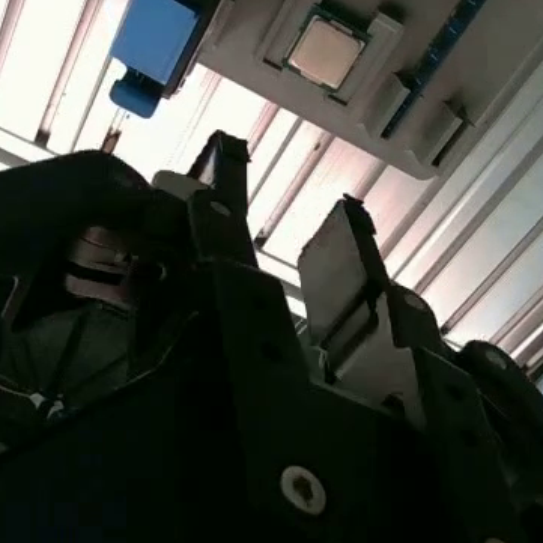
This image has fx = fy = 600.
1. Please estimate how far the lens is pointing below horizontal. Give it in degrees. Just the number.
55
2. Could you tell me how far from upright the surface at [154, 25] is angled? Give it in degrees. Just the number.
87
